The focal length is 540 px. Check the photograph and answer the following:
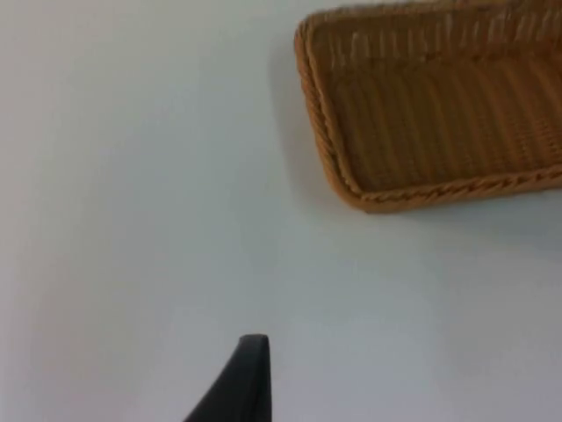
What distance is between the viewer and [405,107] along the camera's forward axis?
1.594 ft

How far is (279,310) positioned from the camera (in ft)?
1.36

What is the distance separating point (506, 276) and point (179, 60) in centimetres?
35.2

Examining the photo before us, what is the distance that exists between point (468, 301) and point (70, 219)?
0.33 meters

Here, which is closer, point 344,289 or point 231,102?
point 344,289

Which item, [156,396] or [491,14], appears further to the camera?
[491,14]

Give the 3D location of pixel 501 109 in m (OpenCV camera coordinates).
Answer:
(0.195, -0.100, 0.487)

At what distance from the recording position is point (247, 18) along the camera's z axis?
54.5cm

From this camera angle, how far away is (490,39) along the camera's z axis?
501 mm

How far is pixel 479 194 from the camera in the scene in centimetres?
40.3

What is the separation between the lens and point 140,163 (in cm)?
47.0

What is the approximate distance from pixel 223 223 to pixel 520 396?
25.8 cm

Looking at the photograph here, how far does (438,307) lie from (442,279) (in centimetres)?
2.4

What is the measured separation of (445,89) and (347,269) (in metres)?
0.20

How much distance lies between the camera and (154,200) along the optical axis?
455 millimetres

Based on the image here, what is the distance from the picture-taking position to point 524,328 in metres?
0.41

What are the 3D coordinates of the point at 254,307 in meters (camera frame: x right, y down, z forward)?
(-0.023, 0.067, 0.416)

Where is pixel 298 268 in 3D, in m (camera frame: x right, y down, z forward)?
(0.011, 0.038, 0.430)

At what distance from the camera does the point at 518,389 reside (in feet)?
1.29

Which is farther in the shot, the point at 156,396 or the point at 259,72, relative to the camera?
the point at 259,72

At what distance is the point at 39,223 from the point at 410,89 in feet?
1.12
